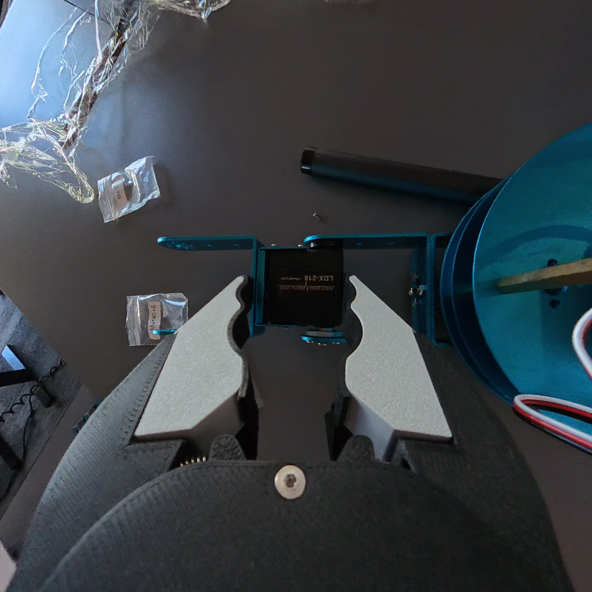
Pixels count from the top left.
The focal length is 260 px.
Looking at this photo, what's the depth of the spot at <300, 491> (centimeters)? Tell me briefly.
The depth of the spot at <300, 491> is 5.0 centimetres.
is the spot at <267, 404> behind the spot at <188, 331> depth-wise
Yes
how far away is the spot at <120, 112> from the camera in this shot
(in centimeters) Tell me briefly.
The estimated depth of the spot at <120, 112> from the camera is 23.3 centimetres.
Answer this for the image: the spot at <272, 404> closer to the camera than the spot at <193, 359>?
No
